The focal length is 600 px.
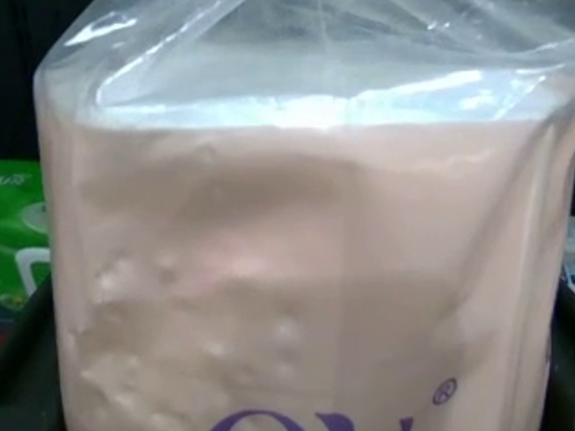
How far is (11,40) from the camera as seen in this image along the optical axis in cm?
56.3

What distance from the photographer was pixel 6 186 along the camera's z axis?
360mm

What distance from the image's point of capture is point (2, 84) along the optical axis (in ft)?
1.916

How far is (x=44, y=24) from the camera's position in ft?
1.835

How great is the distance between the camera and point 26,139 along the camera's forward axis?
1.844 ft
